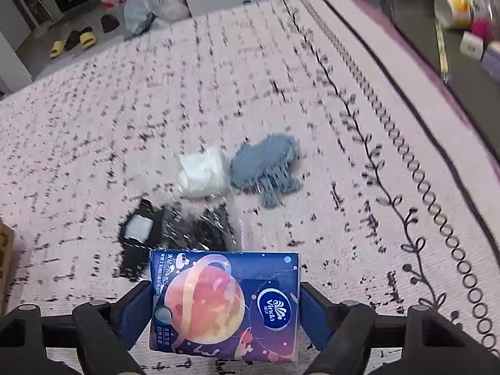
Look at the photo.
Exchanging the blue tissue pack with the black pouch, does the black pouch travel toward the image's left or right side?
right

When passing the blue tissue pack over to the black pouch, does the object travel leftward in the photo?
yes

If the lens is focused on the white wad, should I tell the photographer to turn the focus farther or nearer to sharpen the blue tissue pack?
nearer

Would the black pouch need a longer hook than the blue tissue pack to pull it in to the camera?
yes

